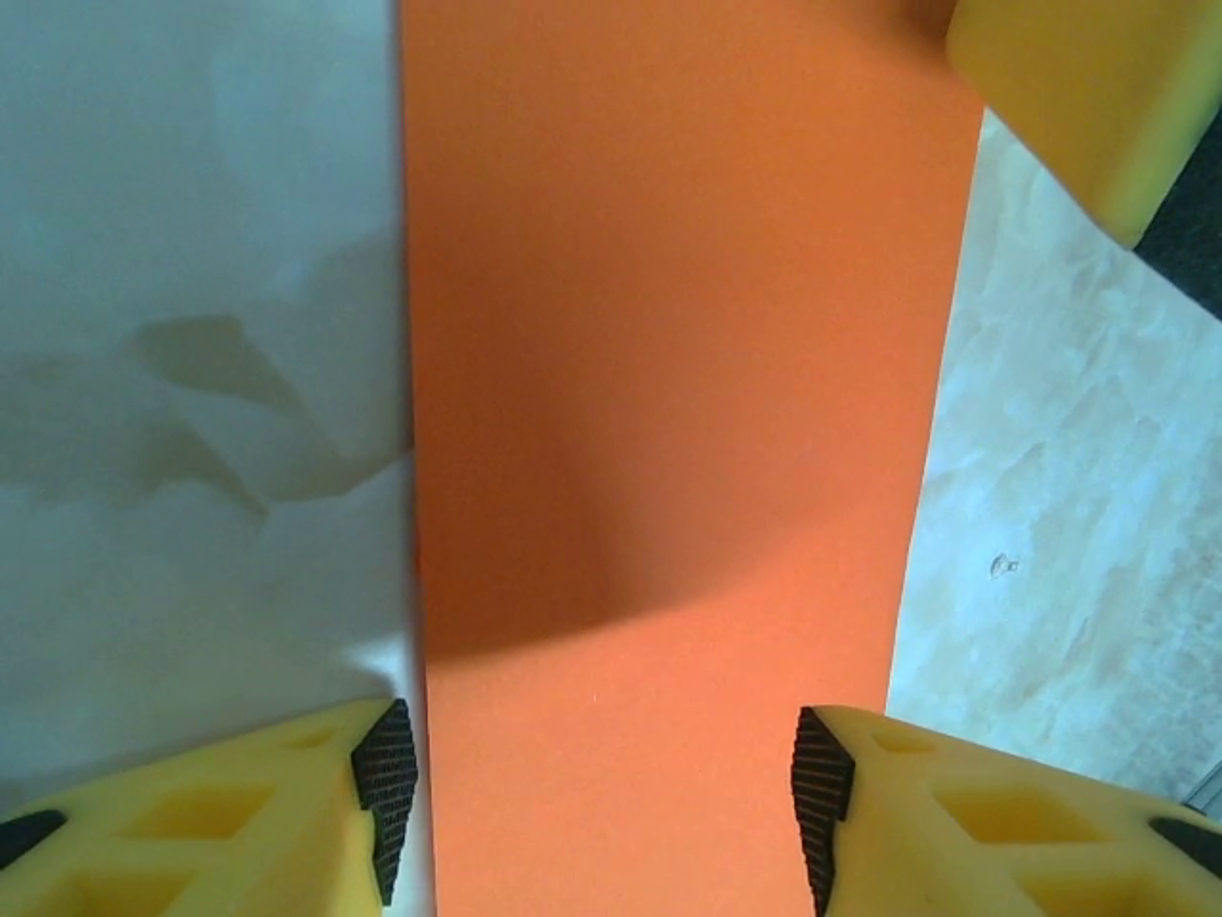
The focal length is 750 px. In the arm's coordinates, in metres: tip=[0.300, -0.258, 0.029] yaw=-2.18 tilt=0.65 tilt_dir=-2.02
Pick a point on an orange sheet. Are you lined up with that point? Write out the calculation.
Orange sheet: pixel (684, 209)
Spot straight below the gripper: (539, 679)
Error right in the image ≈ 0.023 m
Error up in the image ≈ 0.062 m
Image right, in the arm's axes = (cos(yaw), sin(yaw)) = (cos(-2.18), sin(-2.18)) = (-0.572, -0.820)
Image up, in the arm's axes = (-sin(yaw), cos(yaw)) = (0.820, -0.572)
Move = error right × image right + error up × image up = 0.023 × (-0.572, -0.820) + 0.062 × (0.820, -0.572) = (0.038, -0.054) m
Target = tip + move = (0.300, -0.258) + (0.038, -0.054) = (0.338, -0.312) m
Distance to move = √(0.038² + (-0.054)²) = 0.066 m
Lined up (within 0.02 m)? 0.066 ≥ 0.02, so no
